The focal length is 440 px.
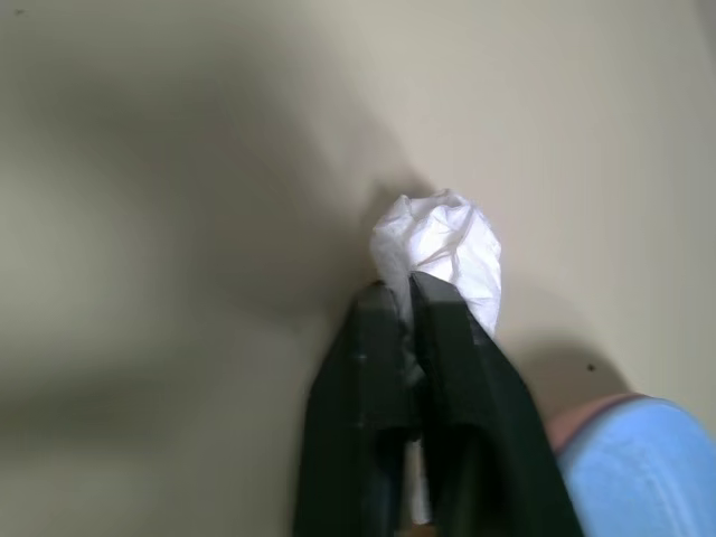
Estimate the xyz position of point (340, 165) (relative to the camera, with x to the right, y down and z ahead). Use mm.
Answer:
(-3, -28, 120)

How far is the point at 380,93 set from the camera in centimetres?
13.3

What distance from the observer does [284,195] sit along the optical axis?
107 mm

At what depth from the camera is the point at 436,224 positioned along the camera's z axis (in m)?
0.107

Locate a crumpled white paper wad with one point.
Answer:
(442, 239)

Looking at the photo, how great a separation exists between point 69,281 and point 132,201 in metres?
0.019

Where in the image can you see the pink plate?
(576, 420)

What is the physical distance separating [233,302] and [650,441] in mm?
186

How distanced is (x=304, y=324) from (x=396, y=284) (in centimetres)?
2.3

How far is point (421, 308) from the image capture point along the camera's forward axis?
0.257ft

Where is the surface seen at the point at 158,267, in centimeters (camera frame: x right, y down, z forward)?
(-3.9, 0.0, 8.9)

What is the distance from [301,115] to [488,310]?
7.0 cm

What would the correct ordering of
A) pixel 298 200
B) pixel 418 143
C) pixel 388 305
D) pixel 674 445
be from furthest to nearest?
pixel 674 445
pixel 418 143
pixel 298 200
pixel 388 305

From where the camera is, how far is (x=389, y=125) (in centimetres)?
13.4

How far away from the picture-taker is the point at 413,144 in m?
0.140

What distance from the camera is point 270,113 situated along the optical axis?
0.108m

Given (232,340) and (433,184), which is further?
(433,184)

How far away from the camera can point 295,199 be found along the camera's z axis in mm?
109

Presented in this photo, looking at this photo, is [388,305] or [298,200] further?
[298,200]
